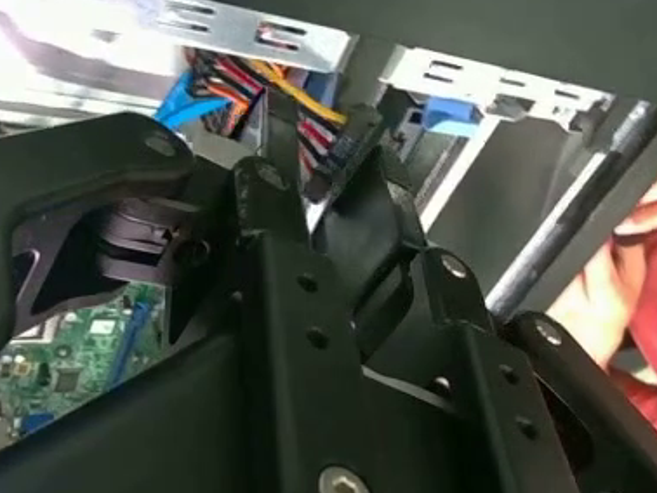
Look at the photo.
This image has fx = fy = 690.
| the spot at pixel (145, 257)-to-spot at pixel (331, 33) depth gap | 4 centimeters |
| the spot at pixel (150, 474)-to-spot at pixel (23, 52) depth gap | 23 centimeters |
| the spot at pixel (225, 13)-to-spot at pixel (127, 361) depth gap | 29 centimeters |
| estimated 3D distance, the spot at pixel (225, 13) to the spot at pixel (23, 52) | 20 centimeters |
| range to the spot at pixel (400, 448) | 9 centimeters |
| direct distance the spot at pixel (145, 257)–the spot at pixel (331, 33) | 7 centimeters |
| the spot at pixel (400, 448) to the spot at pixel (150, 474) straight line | 3 centimeters |
